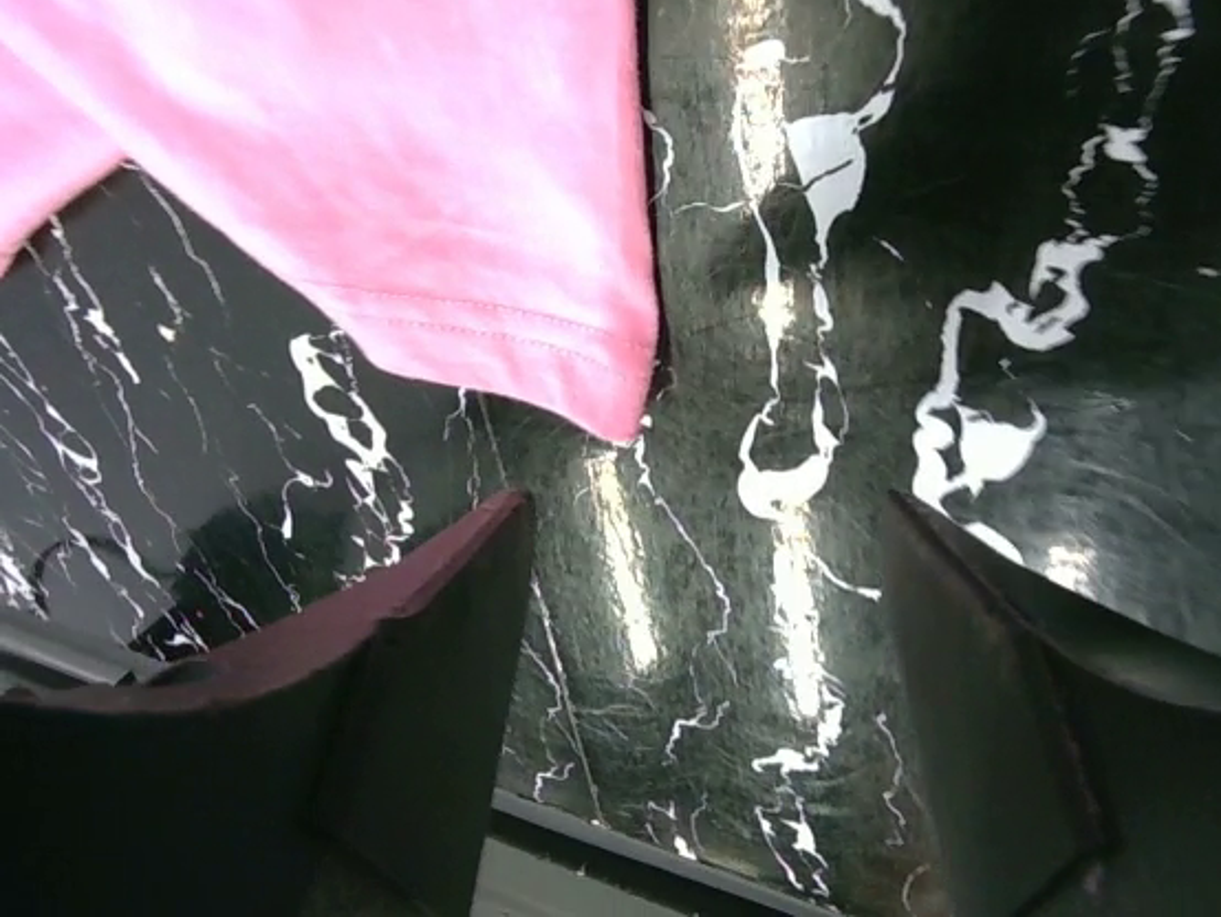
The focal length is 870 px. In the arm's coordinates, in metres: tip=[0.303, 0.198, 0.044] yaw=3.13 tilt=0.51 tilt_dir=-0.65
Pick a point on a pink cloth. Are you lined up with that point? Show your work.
Pink cloth: at (369, 58)
Going straight down, the gripper lands at: (778, 402)
Offset right in the picture ≈ -0.081 m
Offset up in the picture ≈ 0.063 m
Picture right, in the arm's axes = (cos(yaw), sin(yaw)) = (cos(3.13), sin(3.13)) = (-1.000, 0.012)
Picture up, in the arm's axes = (-sin(yaw), cos(yaw)) = (-0.012, -1.000)
Move = offset right × picture right + offset up × picture up = -0.081 × (-1.000, 0.012) + 0.063 × (-0.012, -1.000) = (0.080, -0.064) m
Goal = tip + move = (0.303, 0.198) + (0.080, -0.064) = (0.383, 0.134) m
Distance to move = √(0.080² + (-0.064)²) = 0.102 m
Lined up (within 0.02 m)? 0.102 ≥ 0.02, so no
